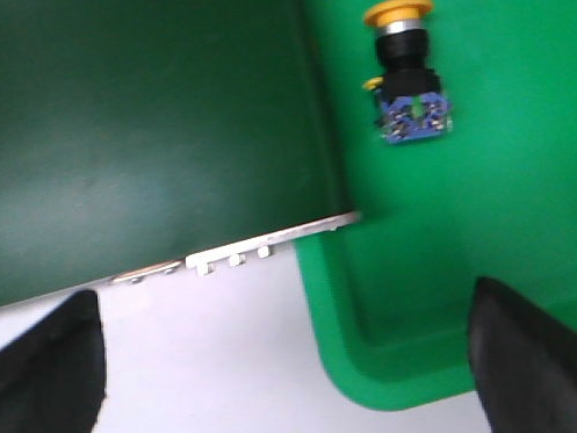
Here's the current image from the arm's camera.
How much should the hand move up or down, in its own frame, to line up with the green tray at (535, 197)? down by 0.059m
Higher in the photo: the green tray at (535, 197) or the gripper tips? the green tray at (535, 197)
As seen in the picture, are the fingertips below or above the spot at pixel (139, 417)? above
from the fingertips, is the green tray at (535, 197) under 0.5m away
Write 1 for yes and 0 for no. 1
